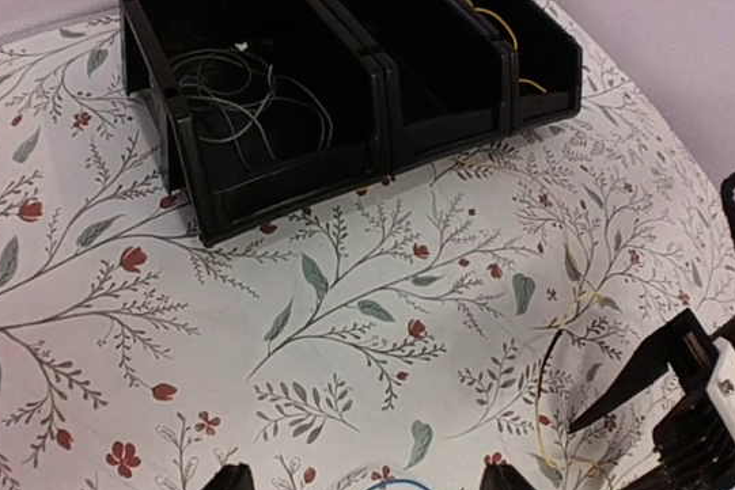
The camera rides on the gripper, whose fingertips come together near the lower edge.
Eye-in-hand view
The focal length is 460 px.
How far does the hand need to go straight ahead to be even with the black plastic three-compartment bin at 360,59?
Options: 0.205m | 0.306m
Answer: 0.205m
